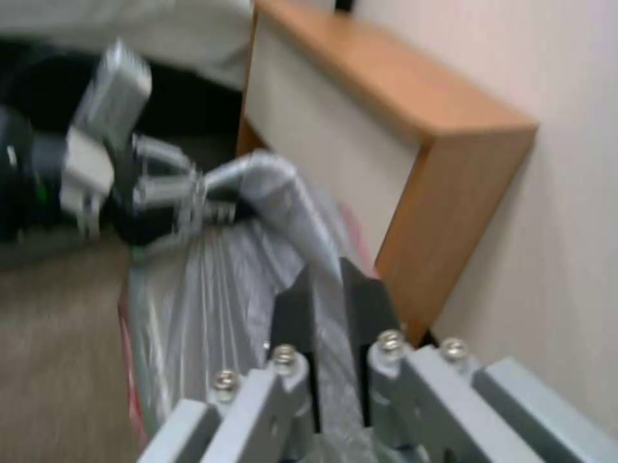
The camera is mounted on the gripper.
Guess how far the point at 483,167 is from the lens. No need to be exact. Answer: About 17 inches
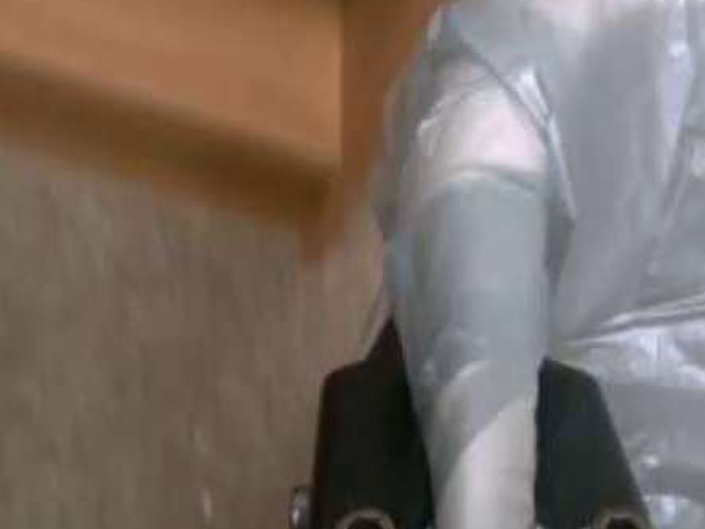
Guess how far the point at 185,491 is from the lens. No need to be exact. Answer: About 15 inches
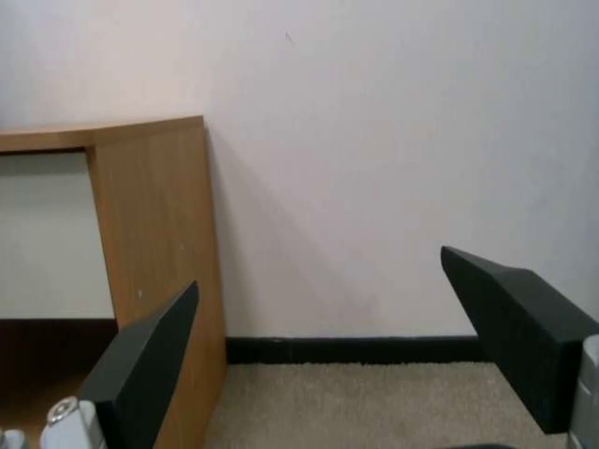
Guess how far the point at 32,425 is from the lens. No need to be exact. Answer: About 20 inches
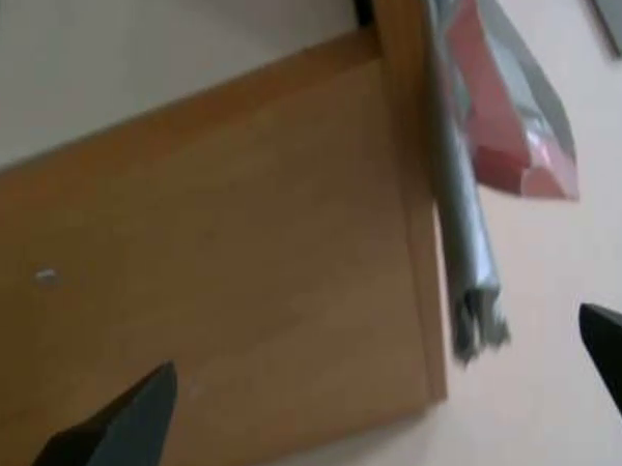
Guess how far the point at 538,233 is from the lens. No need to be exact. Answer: About 17 inches
